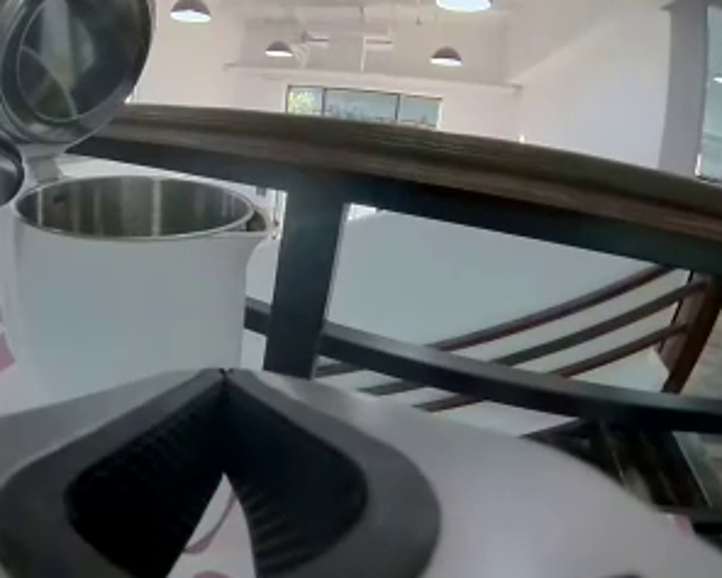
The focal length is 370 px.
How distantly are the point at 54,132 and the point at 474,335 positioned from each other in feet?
6.658

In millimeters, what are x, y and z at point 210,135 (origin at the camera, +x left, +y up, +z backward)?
(152, 160, -342)

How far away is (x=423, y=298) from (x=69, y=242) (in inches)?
77.42

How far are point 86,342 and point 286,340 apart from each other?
11.94 inches

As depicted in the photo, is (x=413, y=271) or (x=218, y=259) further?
(x=413, y=271)

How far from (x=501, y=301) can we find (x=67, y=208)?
6.502ft

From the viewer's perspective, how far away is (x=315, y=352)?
1.435ft

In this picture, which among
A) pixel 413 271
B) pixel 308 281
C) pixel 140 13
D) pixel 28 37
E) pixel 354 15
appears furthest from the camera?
pixel 354 15

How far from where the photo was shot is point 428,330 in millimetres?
2079

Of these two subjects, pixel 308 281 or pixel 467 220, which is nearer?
pixel 467 220

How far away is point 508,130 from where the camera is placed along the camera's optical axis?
5673 millimetres

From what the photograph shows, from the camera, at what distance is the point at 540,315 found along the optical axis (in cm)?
190.0

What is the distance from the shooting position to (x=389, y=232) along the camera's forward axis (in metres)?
1.959

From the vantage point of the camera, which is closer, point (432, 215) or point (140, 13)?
point (140, 13)

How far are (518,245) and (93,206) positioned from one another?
6.258 ft

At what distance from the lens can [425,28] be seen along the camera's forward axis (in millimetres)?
5309

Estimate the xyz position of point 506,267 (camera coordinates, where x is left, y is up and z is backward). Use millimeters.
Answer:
(-709, 88, -1889)

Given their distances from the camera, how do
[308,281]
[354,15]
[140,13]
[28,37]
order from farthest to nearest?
[354,15] > [308,281] > [140,13] > [28,37]

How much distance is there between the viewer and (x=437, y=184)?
1.075ft

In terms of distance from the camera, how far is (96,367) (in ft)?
0.468

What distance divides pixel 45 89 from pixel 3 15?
0.049 m

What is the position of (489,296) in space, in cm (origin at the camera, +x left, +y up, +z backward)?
(-63.8, -4.8, -195.4)

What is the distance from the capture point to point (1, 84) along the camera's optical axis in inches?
3.80
